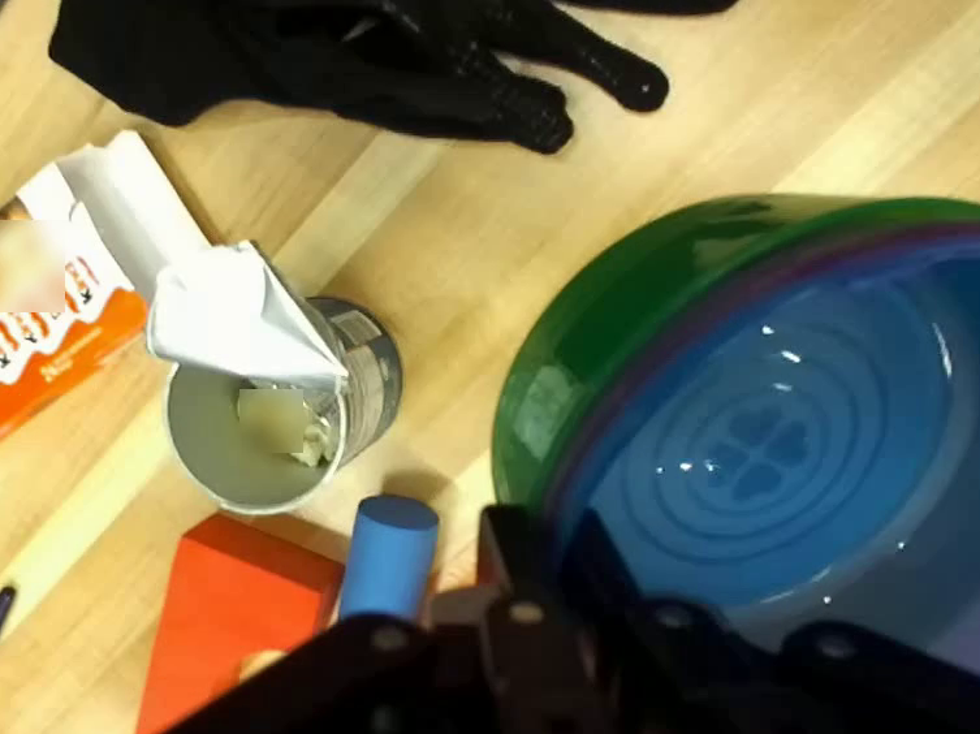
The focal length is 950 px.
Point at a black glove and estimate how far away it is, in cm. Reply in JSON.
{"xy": [389, 63], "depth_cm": 35.9}
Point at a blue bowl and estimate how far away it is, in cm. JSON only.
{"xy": [892, 444], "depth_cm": 20.8}
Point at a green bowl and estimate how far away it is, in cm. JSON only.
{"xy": [707, 242], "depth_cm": 16.2}
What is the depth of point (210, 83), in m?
0.396
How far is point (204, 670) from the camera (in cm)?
47.0
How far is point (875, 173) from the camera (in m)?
0.361
